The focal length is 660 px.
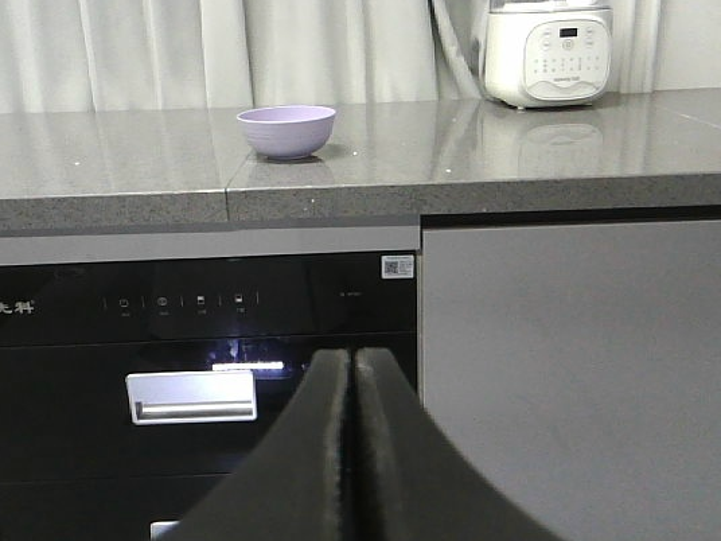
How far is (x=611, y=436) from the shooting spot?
918 millimetres

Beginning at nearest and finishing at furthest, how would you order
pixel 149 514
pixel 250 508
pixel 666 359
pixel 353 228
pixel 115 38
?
pixel 250 508 → pixel 353 228 → pixel 666 359 → pixel 149 514 → pixel 115 38

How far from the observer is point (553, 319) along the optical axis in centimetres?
84.9

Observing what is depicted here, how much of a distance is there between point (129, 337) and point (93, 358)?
0.058 m

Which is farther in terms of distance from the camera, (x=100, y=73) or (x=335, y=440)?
(x=100, y=73)

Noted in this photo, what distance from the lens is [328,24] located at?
1294mm

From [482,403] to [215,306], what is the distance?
0.369m

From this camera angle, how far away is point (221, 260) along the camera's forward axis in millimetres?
811

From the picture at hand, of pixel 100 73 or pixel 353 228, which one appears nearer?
pixel 353 228

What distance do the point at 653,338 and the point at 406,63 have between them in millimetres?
734

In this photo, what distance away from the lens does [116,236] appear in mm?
791

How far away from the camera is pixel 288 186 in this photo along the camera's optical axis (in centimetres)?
76.6

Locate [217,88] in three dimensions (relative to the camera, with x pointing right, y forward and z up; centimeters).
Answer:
(-29.0, 133.4, 36.9)

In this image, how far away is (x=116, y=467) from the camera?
36.37 inches

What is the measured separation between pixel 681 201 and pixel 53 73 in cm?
117.6

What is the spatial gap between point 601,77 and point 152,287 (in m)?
0.816

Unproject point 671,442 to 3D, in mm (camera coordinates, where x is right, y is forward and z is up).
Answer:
(417, 923, -229)

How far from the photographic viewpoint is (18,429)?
89.8 centimetres

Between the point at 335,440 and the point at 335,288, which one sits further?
the point at 335,288

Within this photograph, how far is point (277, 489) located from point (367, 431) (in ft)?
0.075

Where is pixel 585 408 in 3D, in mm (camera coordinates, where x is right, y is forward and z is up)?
(296, 900, -181)

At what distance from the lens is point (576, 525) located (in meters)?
0.974

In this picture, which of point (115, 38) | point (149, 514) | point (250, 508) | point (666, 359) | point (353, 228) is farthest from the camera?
point (115, 38)
